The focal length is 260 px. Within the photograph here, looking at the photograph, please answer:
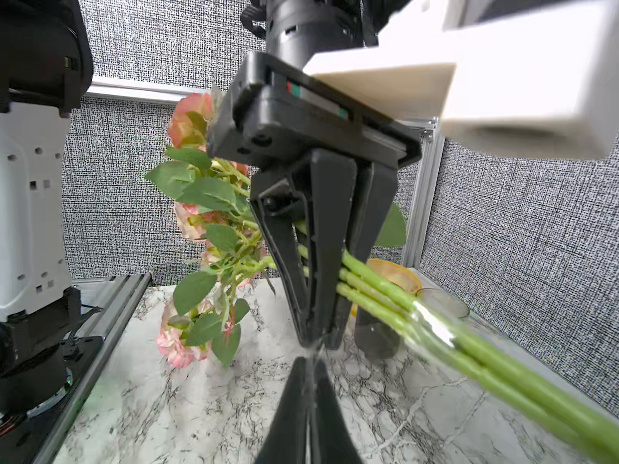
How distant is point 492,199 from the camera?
0.60m

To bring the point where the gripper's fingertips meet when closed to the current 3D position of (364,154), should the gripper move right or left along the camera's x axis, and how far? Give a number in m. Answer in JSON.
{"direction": "right", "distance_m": 0.023}

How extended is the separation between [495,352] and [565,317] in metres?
0.59

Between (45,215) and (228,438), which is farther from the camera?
(228,438)

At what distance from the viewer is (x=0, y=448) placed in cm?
28.1

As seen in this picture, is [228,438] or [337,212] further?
[228,438]

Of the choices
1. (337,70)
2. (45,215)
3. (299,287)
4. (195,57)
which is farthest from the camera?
(195,57)

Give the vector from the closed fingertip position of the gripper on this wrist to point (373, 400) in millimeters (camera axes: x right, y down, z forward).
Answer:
(93, 179, 285)

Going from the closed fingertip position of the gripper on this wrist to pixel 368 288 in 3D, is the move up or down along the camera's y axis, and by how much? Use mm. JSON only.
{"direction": "up", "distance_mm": 29}

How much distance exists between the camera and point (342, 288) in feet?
0.35

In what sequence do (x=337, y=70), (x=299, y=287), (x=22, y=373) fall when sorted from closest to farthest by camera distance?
(x=337, y=70), (x=299, y=287), (x=22, y=373)

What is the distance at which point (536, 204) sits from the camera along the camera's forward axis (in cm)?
51.6

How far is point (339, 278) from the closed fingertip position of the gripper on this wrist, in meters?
0.04

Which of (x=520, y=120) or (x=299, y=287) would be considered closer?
(x=520, y=120)

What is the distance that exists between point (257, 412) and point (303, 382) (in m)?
0.33

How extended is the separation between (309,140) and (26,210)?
1.008 ft

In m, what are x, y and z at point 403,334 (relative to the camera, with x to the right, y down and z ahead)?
(0.029, 0.029, 0.080)

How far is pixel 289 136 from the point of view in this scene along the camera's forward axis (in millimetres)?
94

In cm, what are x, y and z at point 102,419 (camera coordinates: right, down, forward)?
(-25.6, 21.6, 32.6)

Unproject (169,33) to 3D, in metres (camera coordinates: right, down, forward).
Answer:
(-0.304, -0.402, 0.552)

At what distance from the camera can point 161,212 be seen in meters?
0.63

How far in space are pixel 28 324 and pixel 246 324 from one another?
30.3cm

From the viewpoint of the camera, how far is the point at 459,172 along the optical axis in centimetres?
69.2

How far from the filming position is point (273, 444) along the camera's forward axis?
0.195 ft

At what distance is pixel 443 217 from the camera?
73.3 cm

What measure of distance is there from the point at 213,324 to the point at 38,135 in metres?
0.23

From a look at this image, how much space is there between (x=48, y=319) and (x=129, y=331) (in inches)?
7.66
